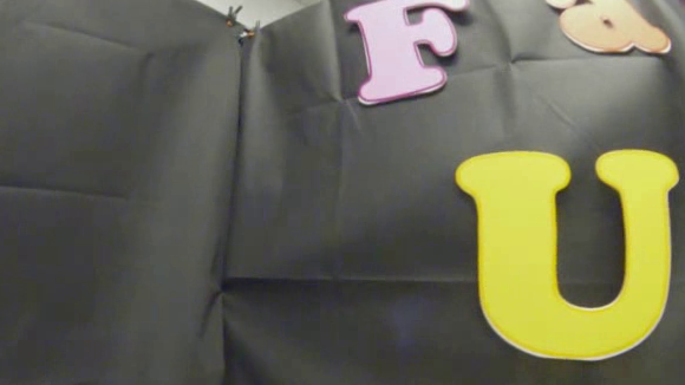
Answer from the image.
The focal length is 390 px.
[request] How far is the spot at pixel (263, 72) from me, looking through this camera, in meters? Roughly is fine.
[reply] Maybe 0.92m.
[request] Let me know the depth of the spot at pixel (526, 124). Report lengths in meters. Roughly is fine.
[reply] 0.56m or so.
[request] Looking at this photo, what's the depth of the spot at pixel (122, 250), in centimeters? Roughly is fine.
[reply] That's 61cm.
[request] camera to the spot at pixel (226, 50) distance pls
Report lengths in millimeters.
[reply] About 982mm from the camera.
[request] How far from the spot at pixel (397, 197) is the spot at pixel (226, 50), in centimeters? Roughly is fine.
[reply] Somewhere around 71cm.
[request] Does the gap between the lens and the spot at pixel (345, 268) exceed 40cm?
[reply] yes
